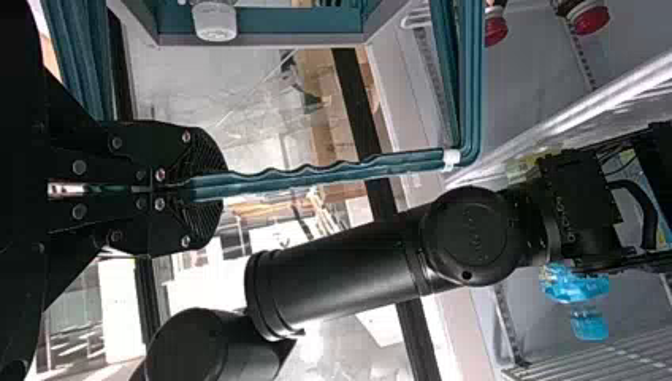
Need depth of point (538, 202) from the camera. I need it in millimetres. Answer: It's about 266 millimeters away.
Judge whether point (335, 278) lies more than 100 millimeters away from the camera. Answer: Yep
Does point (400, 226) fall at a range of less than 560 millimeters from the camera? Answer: Yep
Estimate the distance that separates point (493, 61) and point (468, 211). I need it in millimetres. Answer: Just about 514 millimeters.
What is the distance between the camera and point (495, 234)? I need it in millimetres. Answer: I'd estimate 247 millimeters.
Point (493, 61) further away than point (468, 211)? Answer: Yep
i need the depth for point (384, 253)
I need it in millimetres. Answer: Close to 267 millimeters.
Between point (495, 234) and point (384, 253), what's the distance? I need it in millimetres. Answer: About 82 millimeters apart.
